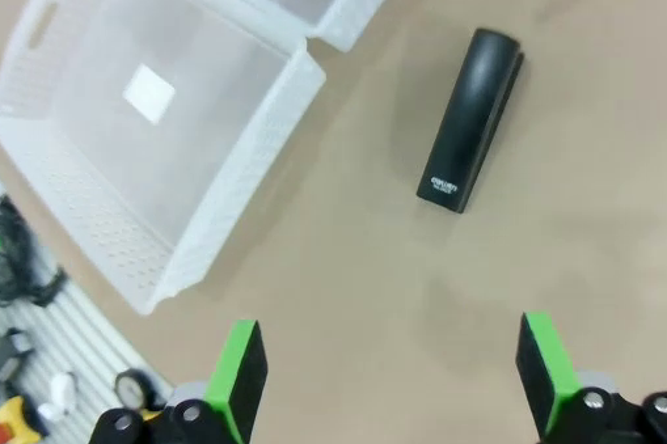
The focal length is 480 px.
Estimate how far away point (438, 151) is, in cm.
28.3
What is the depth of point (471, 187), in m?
0.31
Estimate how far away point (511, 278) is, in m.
0.31
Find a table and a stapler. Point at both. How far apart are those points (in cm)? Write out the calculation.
Table: at (646, 197), depth ≈ 29.2 cm
Stapler: at (471, 121), depth ≈ 27.2 cm
Difference across the image ≈ 13.6 cm
Depth difference = 29.2 − 27.2 = 2.0 cm
Straight-line distance = √(difference across the image² + depth difference²) = √(13.6² + 2.0²) = 13.7 cm
